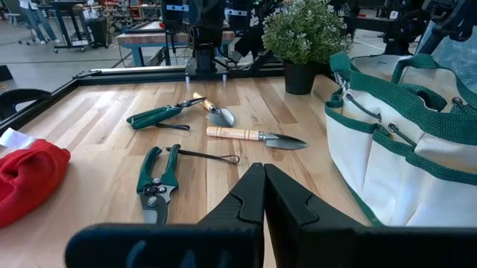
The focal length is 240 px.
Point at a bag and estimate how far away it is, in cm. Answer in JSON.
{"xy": [401, 126], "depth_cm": 20.4}
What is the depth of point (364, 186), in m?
0.262
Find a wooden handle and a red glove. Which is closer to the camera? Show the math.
Wooden handle: pixel (234, 133), depth: about 42.4 cm
Red glove: pixel (33, 167), depth: about 25.9 cm
Compare the depths: 25.9 < 42.4
Closer: red glove
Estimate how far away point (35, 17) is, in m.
4.246
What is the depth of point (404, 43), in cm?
74.3
